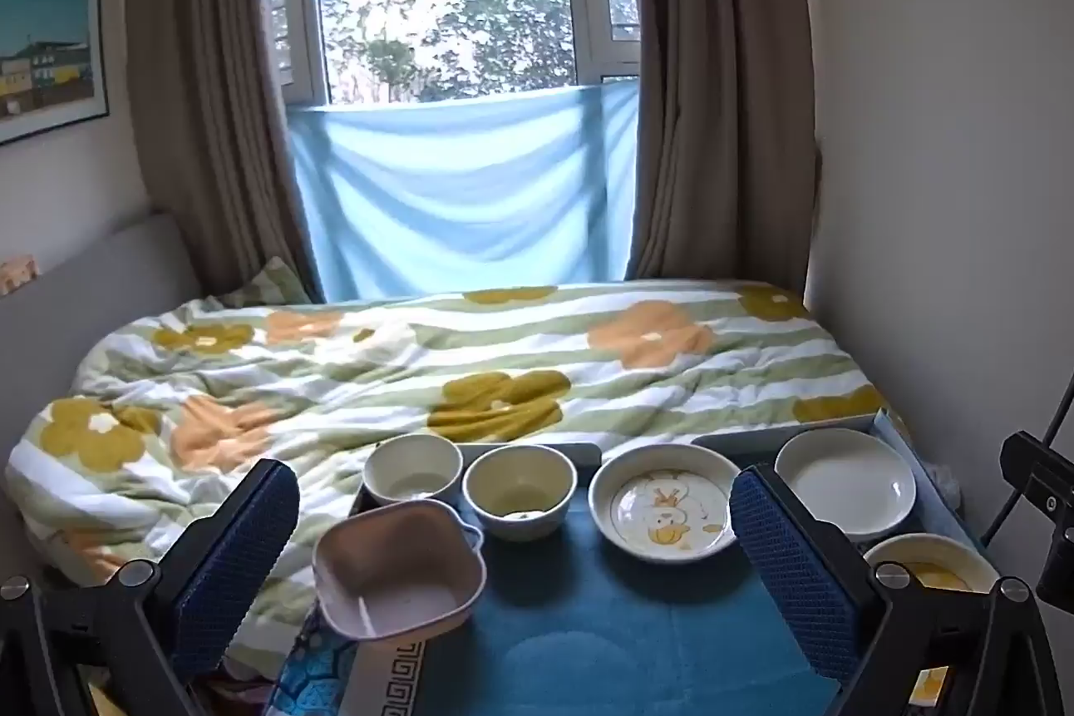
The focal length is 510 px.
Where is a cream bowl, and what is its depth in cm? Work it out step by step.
Pixel: (519, 491)
Edge pixels: (462, 493), (573, 493)
Size in the image = 573 - 462 = 111 px
True size ≈ 11.5 cm
Distance = focal length × true size / size in the image = 510 × 11.5 / 111 = 52.8 cm
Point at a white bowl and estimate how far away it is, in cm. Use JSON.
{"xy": [657, 499], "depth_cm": 52.5}
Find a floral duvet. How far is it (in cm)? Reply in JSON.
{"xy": [182, 397], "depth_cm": 98.7}
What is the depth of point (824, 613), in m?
0.070
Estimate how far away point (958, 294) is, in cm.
73.3
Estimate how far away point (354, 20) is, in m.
1.452
